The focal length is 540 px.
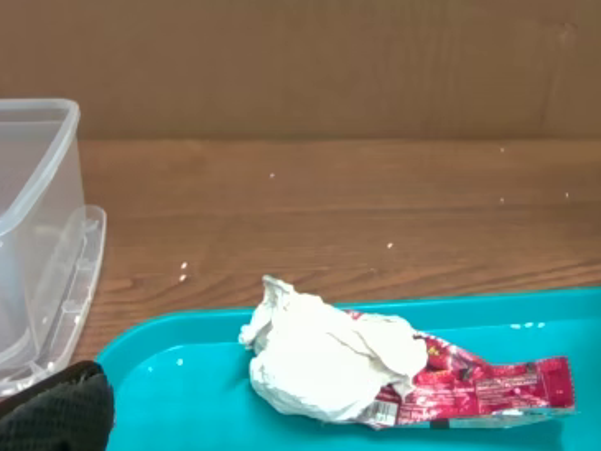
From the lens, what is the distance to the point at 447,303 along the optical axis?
0.344 metres

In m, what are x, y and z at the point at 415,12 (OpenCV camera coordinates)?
(0.122, -0.225, 0.544)

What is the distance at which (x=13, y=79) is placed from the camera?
1.894 feet

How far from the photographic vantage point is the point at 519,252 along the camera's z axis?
1.399 feet

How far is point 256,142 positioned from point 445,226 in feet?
0.806

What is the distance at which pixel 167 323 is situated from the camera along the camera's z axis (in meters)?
0.333

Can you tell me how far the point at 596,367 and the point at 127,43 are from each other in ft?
1.679

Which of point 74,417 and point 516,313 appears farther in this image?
point 516,313

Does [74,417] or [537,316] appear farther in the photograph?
[537,316]

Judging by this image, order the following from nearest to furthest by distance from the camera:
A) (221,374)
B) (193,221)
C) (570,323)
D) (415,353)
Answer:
(415,353) → (221,374) → (570,323) → (193,221)

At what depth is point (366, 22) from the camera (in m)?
0.550

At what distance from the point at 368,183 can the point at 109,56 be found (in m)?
0.294

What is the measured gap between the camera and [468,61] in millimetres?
574

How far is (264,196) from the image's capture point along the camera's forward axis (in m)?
0.503

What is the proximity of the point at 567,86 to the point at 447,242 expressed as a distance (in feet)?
1.002

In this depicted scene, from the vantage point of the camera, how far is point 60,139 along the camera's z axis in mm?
345

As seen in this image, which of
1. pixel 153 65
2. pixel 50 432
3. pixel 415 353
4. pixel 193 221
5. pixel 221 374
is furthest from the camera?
pixel 153 65

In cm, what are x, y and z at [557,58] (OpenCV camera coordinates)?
(29.5, -19.2, 57.5)

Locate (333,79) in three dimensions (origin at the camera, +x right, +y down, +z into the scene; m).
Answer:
(0.038, -0.160, 0.582)

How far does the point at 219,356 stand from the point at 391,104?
0.376m

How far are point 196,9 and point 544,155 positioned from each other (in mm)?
409

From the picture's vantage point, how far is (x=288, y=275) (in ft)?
1.325

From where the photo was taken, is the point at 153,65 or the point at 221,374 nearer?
the point at 221,374
